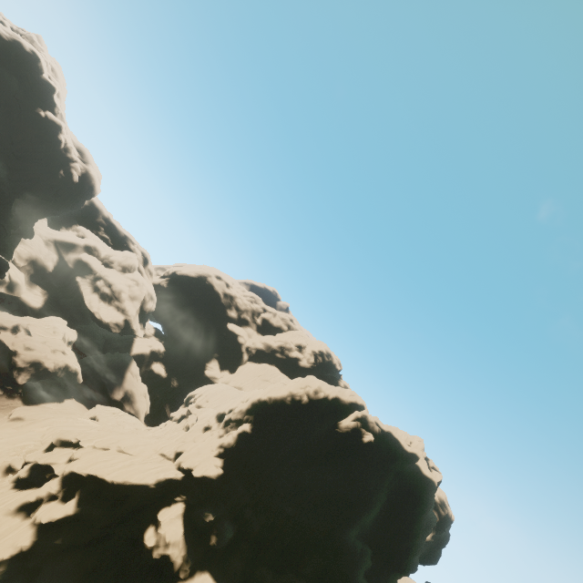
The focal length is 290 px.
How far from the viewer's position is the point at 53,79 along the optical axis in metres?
65.6

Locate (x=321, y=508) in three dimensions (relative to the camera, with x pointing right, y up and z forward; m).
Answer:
(3.68, -27.02, 36.25)

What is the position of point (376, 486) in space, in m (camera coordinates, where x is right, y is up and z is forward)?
(11.02, -25.28, 37.72)

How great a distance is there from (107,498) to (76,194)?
62.6 m

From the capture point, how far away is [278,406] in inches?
1535

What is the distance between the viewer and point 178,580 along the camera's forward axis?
27.4 m

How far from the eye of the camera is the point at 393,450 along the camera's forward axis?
132ft

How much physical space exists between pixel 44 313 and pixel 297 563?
257 feet

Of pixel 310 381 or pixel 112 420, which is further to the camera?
pixel 112 420

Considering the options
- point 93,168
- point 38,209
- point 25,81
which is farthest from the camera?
point 93,168

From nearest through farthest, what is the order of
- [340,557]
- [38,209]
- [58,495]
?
1. [58,495]
2. [340,557]
3. [38,209]

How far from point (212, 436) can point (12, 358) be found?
38679 mm

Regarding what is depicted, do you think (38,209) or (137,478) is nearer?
(137,478)

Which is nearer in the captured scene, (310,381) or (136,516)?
(136,516)

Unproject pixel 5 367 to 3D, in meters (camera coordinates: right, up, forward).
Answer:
(-48.77, -12.95, 49.62)

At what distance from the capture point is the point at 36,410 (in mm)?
44438

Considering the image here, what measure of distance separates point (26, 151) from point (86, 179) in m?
11.2

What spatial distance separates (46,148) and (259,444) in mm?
69514

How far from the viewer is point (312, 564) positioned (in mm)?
34656

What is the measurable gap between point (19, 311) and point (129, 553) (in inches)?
2620

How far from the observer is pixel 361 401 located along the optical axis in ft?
133

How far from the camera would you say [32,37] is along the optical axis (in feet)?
211

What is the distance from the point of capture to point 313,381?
41469 millimetres
